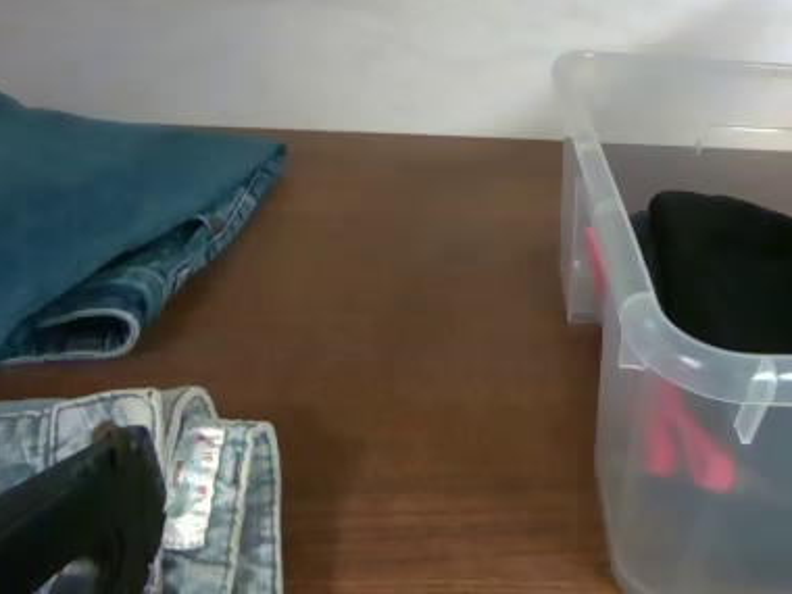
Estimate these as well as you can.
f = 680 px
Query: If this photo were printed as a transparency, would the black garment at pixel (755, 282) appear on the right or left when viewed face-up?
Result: right
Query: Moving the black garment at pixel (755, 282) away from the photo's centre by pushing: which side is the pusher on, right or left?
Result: left
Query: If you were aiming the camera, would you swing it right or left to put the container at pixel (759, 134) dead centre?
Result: right
